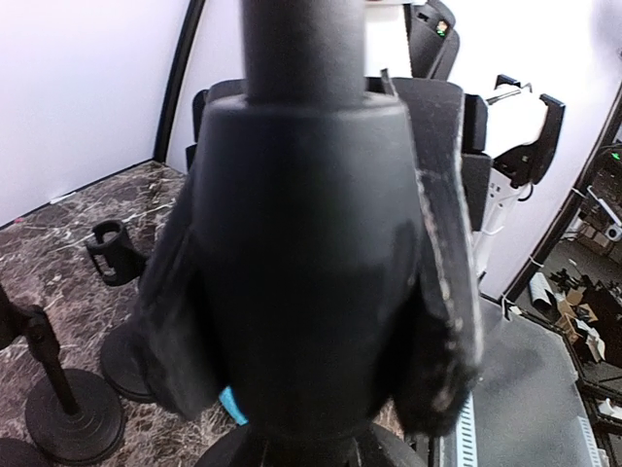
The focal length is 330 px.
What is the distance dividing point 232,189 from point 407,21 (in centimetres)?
15.6

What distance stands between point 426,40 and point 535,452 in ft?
2.025

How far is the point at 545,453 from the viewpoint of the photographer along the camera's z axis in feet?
1.245

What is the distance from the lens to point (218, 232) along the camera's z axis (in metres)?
0.039

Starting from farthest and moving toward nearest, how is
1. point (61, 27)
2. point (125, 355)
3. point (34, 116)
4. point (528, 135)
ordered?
point (34, 116)
point (61, 27)
point (125, 355)
point (528, 135)

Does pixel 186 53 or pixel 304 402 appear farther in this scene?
pixel 186 53

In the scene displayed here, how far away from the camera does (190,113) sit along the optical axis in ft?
2.630

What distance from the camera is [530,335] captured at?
0.689 meters

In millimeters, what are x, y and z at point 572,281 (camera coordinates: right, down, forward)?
(3376, 582, 3187)

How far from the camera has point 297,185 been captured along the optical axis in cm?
3.5

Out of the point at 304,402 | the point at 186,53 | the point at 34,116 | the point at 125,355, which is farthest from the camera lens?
the point at 186,53

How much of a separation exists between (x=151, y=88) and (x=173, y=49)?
0.375ft

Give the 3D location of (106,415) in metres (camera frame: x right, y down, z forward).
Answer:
(-0.198, 0.182, 0.261)

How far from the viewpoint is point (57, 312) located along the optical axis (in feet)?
1.139

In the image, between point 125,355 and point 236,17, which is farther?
point 236,17

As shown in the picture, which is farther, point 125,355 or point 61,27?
point 61,27

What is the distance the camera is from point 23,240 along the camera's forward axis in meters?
0.411

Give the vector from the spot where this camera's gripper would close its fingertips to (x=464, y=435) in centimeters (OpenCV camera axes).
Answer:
(23.6, 24.2, 29.9)

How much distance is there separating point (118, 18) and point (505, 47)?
0.787m

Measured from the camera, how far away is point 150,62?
64.8 cm

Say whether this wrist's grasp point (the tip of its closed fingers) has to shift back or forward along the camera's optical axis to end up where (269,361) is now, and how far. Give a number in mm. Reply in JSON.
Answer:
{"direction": "back", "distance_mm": 49}

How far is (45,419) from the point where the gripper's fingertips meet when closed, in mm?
316

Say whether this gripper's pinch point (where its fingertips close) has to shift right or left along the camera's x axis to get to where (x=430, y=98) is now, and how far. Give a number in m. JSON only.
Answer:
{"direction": "right", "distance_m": 0.029}

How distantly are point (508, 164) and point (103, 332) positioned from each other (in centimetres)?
56.1

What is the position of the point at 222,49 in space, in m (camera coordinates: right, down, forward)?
(-0.196, -0.451, 0.710)

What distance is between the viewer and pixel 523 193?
0.374 metres

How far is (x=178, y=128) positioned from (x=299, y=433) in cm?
90.6
